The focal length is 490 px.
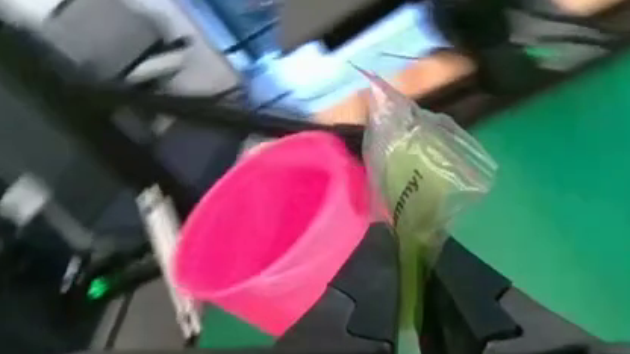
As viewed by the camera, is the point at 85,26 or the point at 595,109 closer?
the point at 595,109

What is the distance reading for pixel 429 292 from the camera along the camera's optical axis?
83 mm

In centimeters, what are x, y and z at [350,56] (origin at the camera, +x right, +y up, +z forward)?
(5.7, 18.7, 75.4)

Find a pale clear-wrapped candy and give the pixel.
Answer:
(415, 168)

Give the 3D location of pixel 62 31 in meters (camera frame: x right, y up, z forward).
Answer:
(-1.409, 0.827, 2.890)

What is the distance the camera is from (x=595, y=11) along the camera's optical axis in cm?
45.0

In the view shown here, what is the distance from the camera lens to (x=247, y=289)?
0.30m

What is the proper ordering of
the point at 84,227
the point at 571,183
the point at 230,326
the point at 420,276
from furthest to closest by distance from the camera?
the point at 84,227, the point at 230,326, the point at 571,183, the point at 420,276

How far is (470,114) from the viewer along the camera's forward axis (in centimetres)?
46.2

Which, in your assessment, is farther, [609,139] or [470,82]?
[470,82]

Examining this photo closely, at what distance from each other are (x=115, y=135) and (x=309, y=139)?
0.21 m

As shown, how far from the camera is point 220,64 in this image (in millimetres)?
3357

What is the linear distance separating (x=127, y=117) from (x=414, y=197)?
0.45 meters

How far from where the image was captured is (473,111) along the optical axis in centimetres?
46.0

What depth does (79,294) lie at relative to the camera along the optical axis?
66.5 cm

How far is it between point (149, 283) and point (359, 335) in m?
0.61

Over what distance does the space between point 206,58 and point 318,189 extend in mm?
3082

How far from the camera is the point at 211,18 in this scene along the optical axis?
10.739ft
